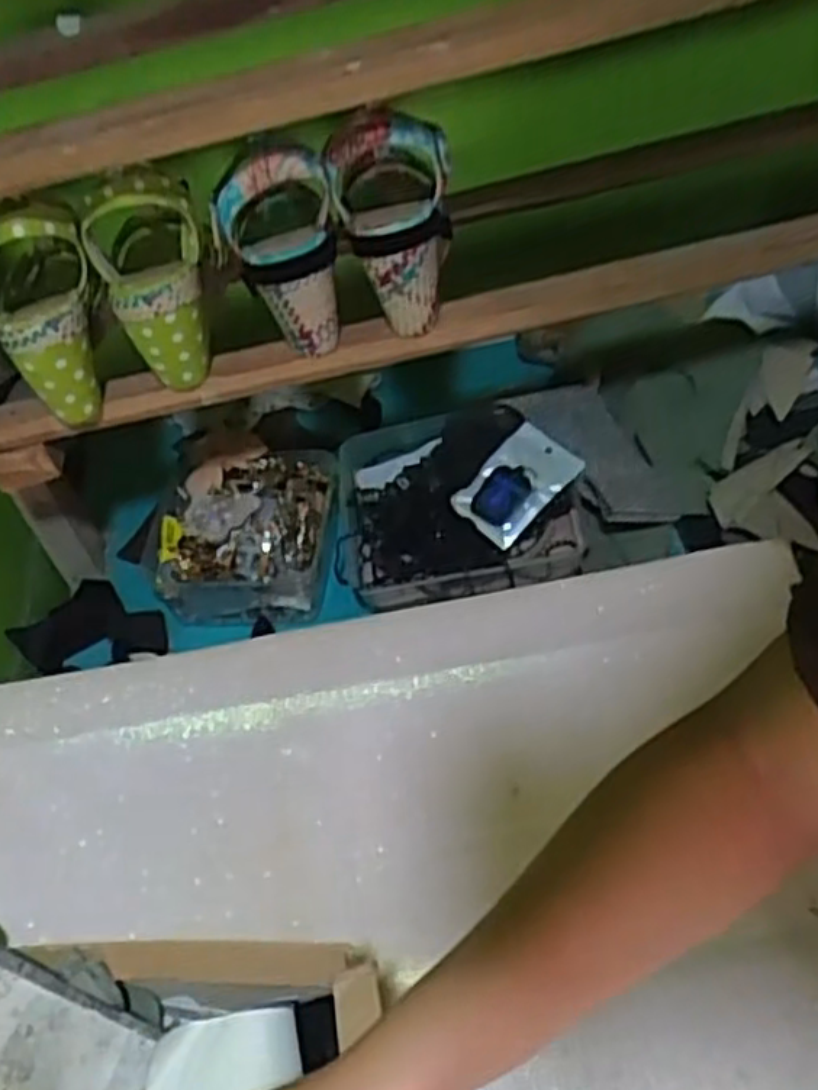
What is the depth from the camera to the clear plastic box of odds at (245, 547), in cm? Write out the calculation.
Edges: (155, 546), (328, 546)
Real size across the view ≈ 15.9 cm
Size in pixels = 328 − 155 = 173 px
Focal length ≈ 980 px
Depth = focal length × real size / size in pixels = 980 × 15.9 / 173 = 90.1 cm
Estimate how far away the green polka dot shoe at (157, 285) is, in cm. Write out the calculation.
Edges: (121, 171), (189, 390)
Real size across the view ≈ 16.0 cm
Size in pixels = √((189 − 121)² + (390 − 171)²) = 229 px
Depth = focal length × real size / size in pixels = 980 × 16.0 / 229 = 68.5 cm
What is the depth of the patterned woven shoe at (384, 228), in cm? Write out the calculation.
Edges: (371, 108), (424, 335)
Real size across the view ≈ 15.7 cm
Size in pixels = √((424 − 371)² + (335 − 108)²) = 233 px
Depth = focal length × real size / size in pixels = 980 × 15.7 / 233 = 66.0 cm
